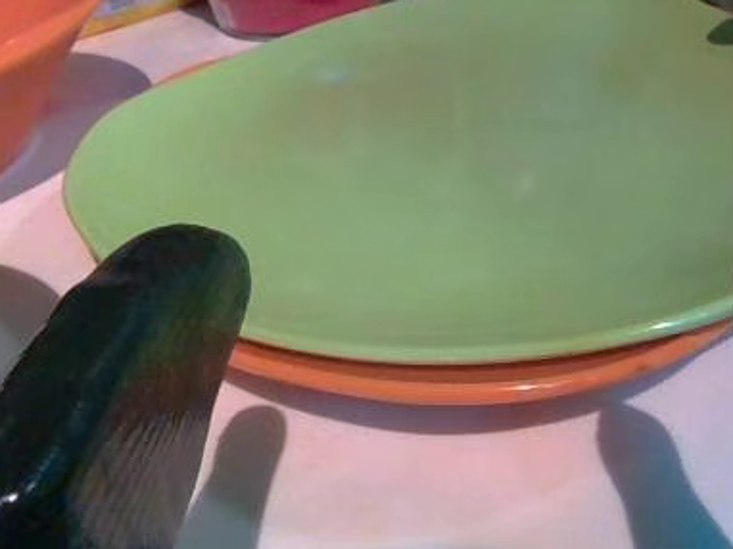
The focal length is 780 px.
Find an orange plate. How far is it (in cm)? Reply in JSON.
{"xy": [509, 382], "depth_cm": 14.1}
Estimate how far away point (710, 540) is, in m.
0.130
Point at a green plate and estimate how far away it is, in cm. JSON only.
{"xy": [526, 166], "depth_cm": 22.9}
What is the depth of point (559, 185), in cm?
21.9
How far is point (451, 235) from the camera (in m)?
0.204
